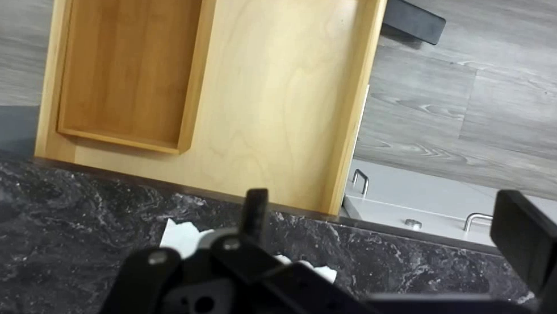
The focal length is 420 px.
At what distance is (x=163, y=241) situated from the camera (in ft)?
1.518

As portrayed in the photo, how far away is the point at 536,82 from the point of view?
1.296 m

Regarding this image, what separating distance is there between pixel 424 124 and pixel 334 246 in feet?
3.173

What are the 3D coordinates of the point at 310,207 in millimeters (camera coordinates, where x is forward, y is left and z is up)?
(617, -49, -75)

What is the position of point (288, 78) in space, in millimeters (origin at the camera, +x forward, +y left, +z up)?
(592, -14, 111)

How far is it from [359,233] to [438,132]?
97.2cm

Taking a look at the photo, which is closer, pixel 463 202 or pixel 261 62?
pixel 261 62

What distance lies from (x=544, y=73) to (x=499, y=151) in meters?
0.283

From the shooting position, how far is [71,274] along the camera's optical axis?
470 millimetres

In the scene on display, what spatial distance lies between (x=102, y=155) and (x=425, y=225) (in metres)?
0.464

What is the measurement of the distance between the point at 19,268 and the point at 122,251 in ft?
0.366

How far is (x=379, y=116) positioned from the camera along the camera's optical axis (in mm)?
1313

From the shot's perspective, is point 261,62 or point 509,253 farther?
point 261,62

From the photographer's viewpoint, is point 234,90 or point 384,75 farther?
point 384,75

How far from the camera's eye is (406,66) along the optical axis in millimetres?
1288

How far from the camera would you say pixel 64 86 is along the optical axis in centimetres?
53.1

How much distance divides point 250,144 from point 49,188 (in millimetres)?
256

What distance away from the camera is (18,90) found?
1.312m

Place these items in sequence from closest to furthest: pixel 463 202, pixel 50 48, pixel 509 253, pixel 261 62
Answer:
pixel 509 253 → pixel 50 48 → pixel 261 62 → pixel 463 202

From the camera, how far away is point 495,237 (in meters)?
0.153

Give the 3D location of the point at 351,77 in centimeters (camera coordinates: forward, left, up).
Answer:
(57.8, -10.2, 11.2)

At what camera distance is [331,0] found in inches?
22.67

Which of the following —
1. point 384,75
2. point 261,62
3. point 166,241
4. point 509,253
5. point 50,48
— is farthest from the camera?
point 384,75
